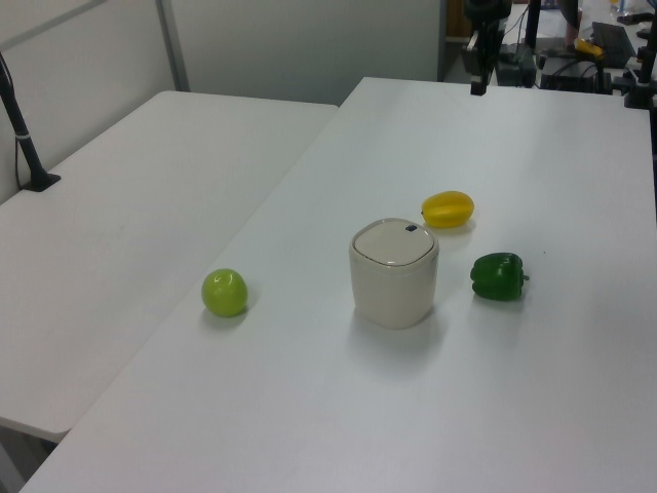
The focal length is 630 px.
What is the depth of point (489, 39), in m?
0.987
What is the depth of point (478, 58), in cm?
98.0
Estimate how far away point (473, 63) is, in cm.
98.8
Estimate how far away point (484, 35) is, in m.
0.975
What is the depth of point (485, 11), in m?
0.952
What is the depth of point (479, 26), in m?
0.966
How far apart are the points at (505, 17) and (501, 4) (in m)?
0.024
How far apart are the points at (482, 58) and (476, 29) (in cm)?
5.3
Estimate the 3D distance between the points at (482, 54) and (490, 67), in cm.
3.1
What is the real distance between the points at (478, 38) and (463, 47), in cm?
2.8
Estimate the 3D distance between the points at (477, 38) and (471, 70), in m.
0.054
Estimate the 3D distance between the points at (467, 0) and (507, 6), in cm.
6.1
